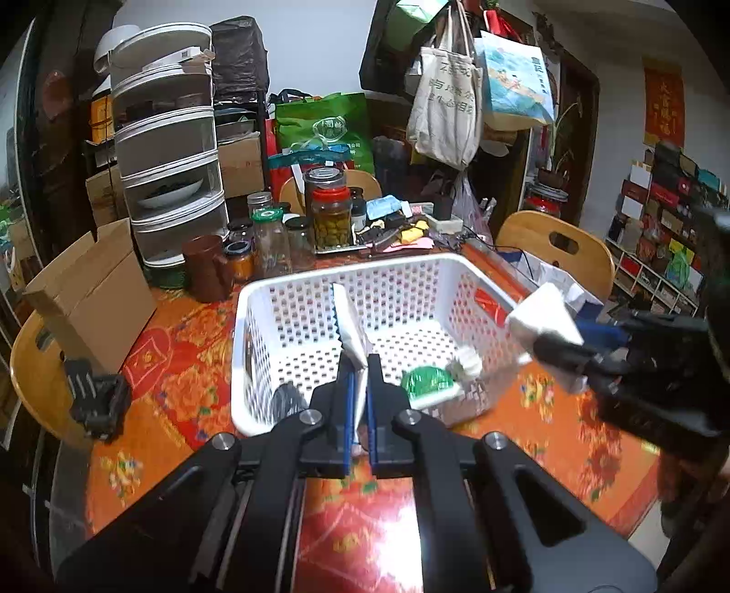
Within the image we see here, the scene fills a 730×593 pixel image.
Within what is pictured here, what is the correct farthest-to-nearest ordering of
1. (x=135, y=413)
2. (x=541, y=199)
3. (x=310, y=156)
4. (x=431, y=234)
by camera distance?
(x=541, y=199) > (x=310, y=156) > (x=431, y=234) > (x=135, y=413)

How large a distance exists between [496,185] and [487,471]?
1.245 m

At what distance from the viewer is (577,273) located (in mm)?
642

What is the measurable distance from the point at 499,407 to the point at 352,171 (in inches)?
38.53

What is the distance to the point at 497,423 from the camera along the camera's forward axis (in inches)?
11.86

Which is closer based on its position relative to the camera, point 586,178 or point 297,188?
point 297,188

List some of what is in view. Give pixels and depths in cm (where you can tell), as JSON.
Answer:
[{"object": "counter", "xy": [183, 365], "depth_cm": 38.3}, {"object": "white pack", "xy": [545, 319], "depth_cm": 15.7}, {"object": "cardboard box", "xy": [91, 292]}, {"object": "white basket", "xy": [274, 365], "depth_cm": 37.6}, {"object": "flat white packet", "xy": [351, 326]}, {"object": "green pack", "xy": [429, 381]}]

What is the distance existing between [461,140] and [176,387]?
3.159 ft

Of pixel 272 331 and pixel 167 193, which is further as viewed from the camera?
pixel 167 193

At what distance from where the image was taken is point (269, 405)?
0.297 meters

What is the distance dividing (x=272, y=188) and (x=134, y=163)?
2.217 ft

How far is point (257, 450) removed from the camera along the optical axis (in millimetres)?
67

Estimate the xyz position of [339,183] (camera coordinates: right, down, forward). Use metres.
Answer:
(-0.041, -0.249, 0.627)

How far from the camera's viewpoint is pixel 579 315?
52.8 cm

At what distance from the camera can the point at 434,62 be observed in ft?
2.108

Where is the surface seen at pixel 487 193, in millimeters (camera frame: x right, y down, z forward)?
(545, -404, 1037)

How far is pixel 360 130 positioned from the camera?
1.035 metres

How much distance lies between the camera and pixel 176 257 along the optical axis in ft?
1.750
